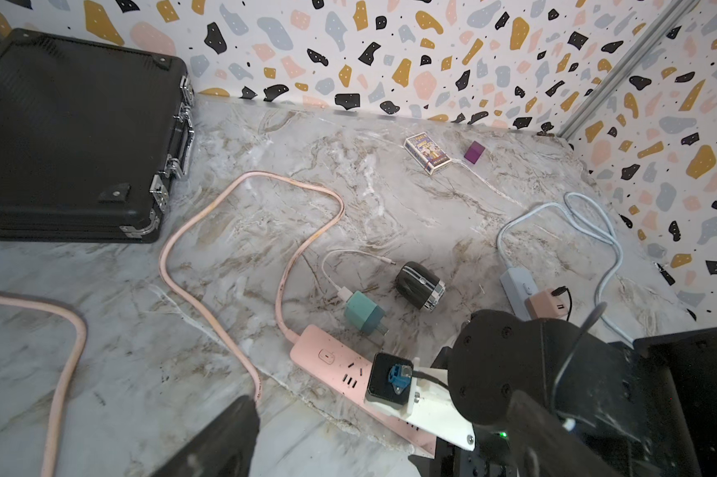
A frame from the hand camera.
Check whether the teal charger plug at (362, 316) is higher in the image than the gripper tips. yes
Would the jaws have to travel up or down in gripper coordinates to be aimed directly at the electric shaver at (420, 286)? down
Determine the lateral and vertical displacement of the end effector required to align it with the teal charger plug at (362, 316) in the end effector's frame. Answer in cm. left: 2.4 centimetres and down: 13.3 centimetres
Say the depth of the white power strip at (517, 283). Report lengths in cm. 44.8 centimetres
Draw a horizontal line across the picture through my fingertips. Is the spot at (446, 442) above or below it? below
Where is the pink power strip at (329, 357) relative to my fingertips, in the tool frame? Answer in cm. left: 6.0 centimetres, down: 15.8 centimetres and forward: 16.9 centimetres
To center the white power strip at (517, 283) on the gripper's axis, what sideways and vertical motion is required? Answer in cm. right: 21.8 centimetres and down: 16.0 centimetres
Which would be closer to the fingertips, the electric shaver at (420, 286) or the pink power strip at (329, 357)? the pink power strip
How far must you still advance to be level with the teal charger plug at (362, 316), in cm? 20.5 centimetres
